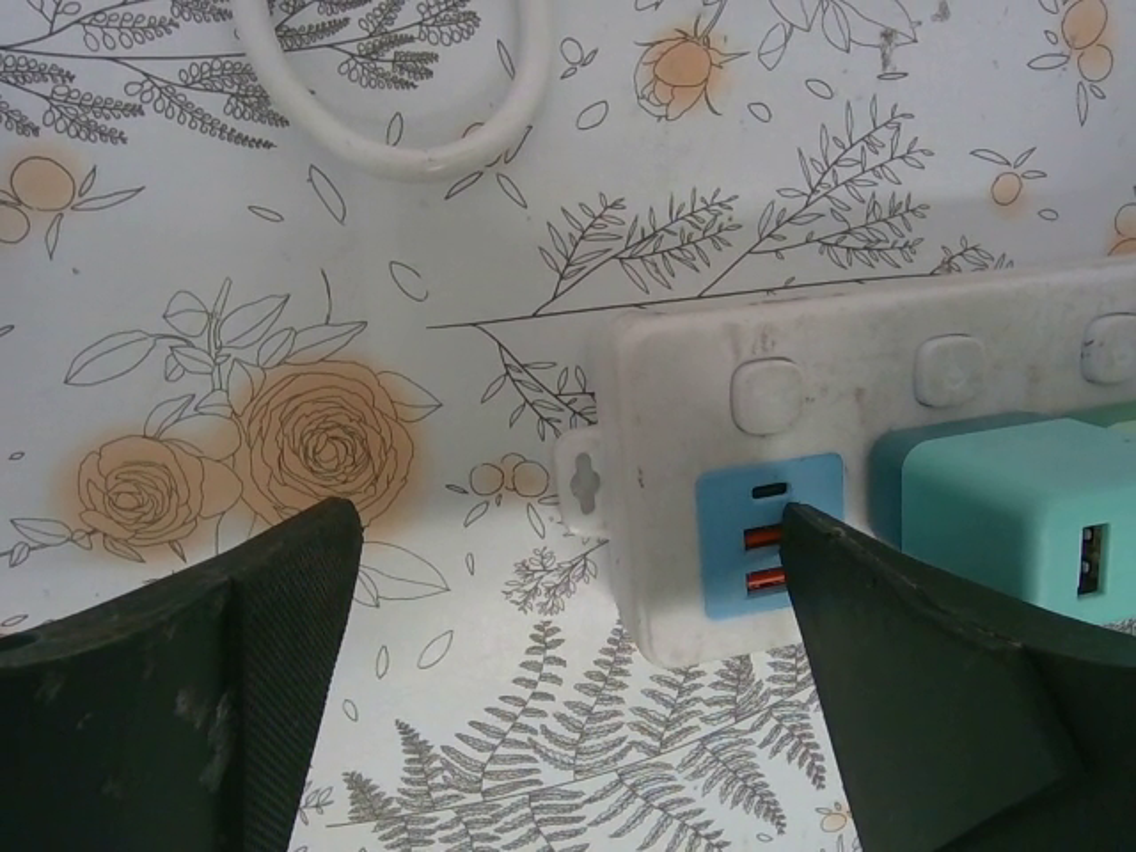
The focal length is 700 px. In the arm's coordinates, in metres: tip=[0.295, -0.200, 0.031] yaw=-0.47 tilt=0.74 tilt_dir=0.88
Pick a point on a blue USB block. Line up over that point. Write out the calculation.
Blue USB block: at (739, 501)
Going straight down, the gripper lands at: (550, 489)
Error right in the image: about 0.036 m
Error up in the image: about 0.002 m
Image right, in the arm's axes = (cos(yaw), sin(yaw)) = (cos(-0.47), sin(-0.47)) = (0.892, -0.453)
Image up, in the arm's axes = (-sin(yaw), cos(yaw)) = (0.453, 0.892)
Move = error right * image right + error up * image up = 0.036 * (0.892, -0.453) + 0.002 * (0.453, 0.892) = (0.033, -0.015) m
Goal = tip + move = (0.295, -0.200) + (0.033, -0.015) = (0.328, -0.215) m
Length of the move = sqrt(0.033^2 + (-0.015)^2) = 0.036 m
Lined up before the move (within 0.02 m)? 0.036 >= 0.02, so no
